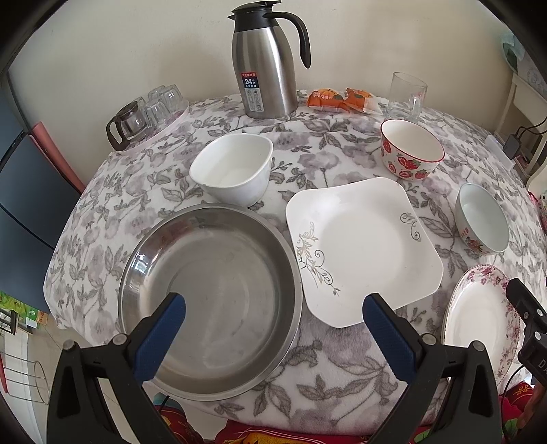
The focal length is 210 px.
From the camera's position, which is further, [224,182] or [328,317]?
[224,182]

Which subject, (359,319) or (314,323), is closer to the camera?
(359,319)

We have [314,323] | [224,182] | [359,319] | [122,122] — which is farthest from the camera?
[122,122]

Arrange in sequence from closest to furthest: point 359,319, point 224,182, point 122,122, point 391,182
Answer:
point 359,319 → point 391,182 → point 224,182 → point 122,122

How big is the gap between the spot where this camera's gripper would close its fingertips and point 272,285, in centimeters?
10.7

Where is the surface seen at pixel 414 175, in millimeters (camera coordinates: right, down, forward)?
(217, -91, 258)

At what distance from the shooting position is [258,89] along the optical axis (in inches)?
13.81

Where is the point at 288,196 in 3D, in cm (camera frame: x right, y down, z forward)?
(2.2, -5.5, 29.5)

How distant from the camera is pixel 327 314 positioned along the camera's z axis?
18.6 centimetres

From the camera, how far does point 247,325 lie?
0.22 m

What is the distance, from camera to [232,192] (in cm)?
24.9

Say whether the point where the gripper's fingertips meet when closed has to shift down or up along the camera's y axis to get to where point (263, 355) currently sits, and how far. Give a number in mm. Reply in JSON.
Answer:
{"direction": "down", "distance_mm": 89}

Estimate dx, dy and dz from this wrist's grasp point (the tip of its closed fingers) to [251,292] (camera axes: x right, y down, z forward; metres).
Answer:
(-0.025, 0.032, 0.103)

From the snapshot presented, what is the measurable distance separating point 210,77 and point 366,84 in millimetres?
463

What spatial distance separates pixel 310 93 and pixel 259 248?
1.534 ft

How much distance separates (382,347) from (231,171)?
0.32 meters

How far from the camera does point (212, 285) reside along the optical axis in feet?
0.80

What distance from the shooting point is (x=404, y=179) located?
284 millimetres

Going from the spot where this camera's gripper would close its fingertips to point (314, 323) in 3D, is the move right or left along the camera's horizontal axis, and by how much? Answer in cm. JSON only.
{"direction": "right", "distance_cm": 4.4}

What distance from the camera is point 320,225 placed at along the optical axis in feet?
0.84

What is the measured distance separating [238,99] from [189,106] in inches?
6.38

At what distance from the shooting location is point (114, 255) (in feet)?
0.95

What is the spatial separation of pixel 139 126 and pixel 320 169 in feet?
1.73

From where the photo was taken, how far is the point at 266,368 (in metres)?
0.16

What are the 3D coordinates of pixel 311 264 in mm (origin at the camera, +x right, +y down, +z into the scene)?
(43, 32, 227)

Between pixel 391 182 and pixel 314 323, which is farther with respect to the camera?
pixel 391 182

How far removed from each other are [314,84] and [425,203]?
0.46 meters
